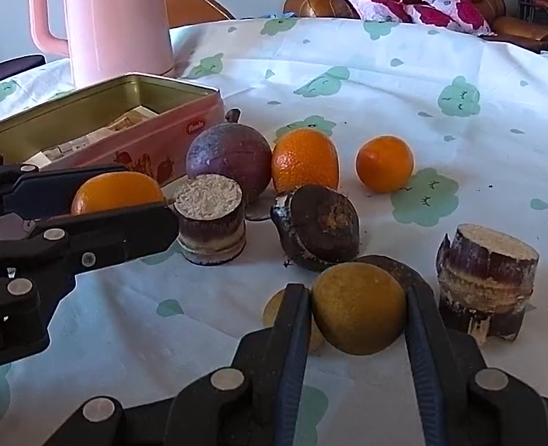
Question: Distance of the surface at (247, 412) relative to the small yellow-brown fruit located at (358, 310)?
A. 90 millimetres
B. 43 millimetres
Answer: B

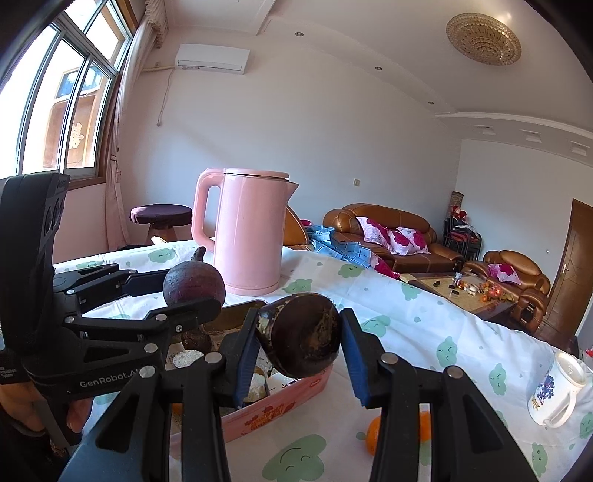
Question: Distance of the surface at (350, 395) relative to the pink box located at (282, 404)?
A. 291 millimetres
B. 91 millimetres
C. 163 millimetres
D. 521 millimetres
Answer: B

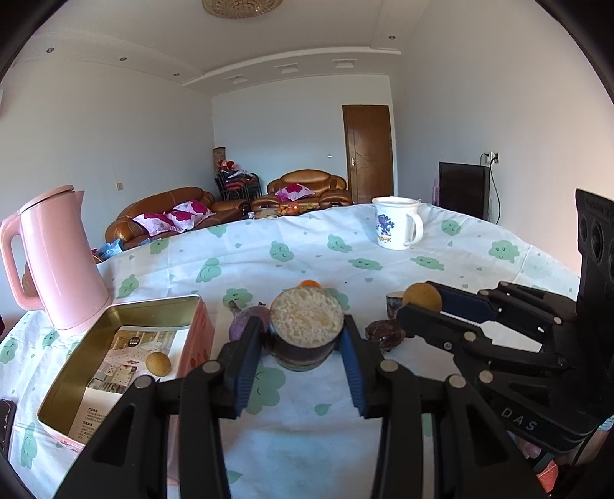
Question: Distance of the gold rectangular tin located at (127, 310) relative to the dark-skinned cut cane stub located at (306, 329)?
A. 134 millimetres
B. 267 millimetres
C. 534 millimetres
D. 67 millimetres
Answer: B

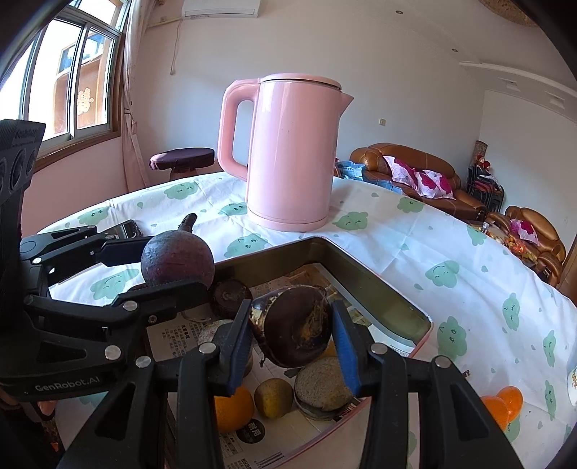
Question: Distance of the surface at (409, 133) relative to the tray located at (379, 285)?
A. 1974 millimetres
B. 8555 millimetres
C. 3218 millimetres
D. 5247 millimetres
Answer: C

